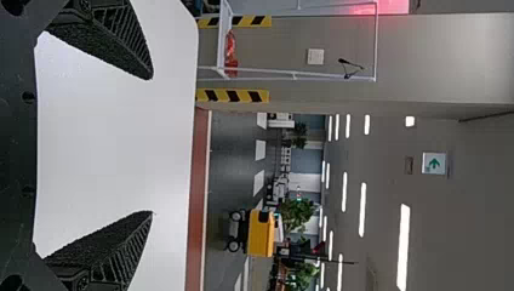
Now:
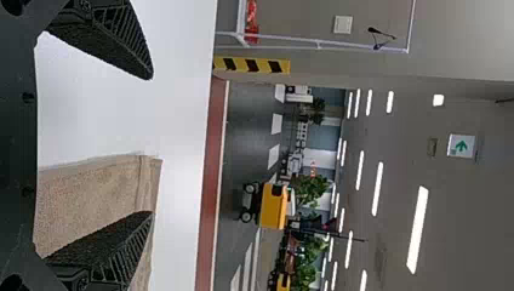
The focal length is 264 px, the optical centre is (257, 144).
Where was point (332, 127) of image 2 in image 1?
[315, 151]
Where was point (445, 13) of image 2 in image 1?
[405, 45]
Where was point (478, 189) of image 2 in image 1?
[454, 204]
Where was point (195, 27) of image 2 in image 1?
[179, 73]
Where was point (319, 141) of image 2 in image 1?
[303, 165]
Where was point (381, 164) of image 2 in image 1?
[364, 184]
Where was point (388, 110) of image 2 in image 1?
[366, 132]
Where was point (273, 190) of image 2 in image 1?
[260, 217]
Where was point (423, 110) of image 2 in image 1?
[398, 131]
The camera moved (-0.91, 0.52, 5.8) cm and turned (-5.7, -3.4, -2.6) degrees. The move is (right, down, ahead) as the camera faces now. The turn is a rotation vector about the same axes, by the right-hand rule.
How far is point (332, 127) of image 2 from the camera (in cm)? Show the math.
Same point in image 1: (315, 151)
Lens distortion: small
Without the rotation = (315, 151) rotated by (5.7, 3.4, 2.6) degrees = (332, 128)
Disparity in y = 128 - 127 = 1 px, too small to triangulate
Depth ~ 1243.4 cm
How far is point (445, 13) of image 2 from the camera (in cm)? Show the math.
Same point in image 1: (405, 45)
Lens distortion: small
Without the rotation = (405, 45) rotated by (5.7, 3.4, 2.6) degrees = (439, 17)
Disparity in x = 439 - 445 = -6 px, too small to triangulate
Depth ~ 178.2 cm
